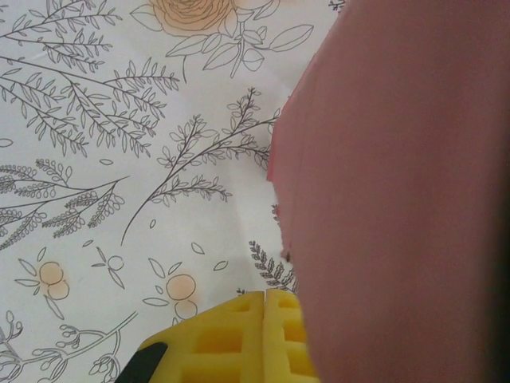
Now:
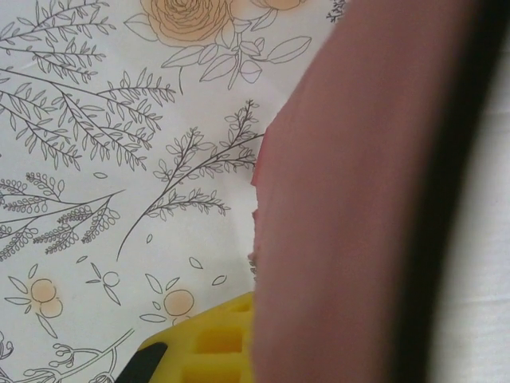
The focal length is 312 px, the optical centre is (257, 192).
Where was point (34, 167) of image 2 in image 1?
[44, 154]
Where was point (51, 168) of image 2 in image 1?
[59, 155]
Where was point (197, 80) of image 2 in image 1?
[200, 69]
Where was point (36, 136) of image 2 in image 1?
[45, 124]
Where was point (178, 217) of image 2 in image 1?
[181, 203]
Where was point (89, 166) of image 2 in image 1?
[96, 153]
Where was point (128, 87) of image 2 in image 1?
[134, 76]
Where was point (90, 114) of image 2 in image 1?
[97, 102]
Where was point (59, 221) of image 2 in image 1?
[66, 206]
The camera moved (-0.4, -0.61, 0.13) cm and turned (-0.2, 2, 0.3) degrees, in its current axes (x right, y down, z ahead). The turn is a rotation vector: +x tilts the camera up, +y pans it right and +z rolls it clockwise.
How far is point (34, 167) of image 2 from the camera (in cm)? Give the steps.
In image 1: (44, 154)
Lens distortion: small
Corrected for the turn = (44, 154) rotated by (0.2, -2, -0.3) degrees = (27, 153)
Shift in y = 153 − 167 = -14 px
Pixels from centre = 153 − 192 = -39 px
Depth = (focal length × move down − pixels from centre × move ahead) ÷ shift = (312 × (-0.61) − (-39) × 0.13) ÷ (-14) = (-190.32 − (-5.07)) ÷ (-14) = -185.25 ÷ (-14) = 13.2 cm
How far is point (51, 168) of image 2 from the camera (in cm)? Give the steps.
In image 1: (59, 155)
Lens distortion: small
Corrected for the turn = (59, 155) rotated by (0.2, -2, -0.3) degrees = (43, 154)
Shift in y = 154 − 168 = -14 px
Pixels from centre = 154 − 192 = -38 px
Depth = (focal length × move down − pixels from centre × move ahead) ÷ shift = (312 × (-0.61) − (-38) × 0.13) ÷ (-14) = (-190.32 − (-4.94)) ÷ (-14) = -185.38 ÷ (-14) = 13.2 cm
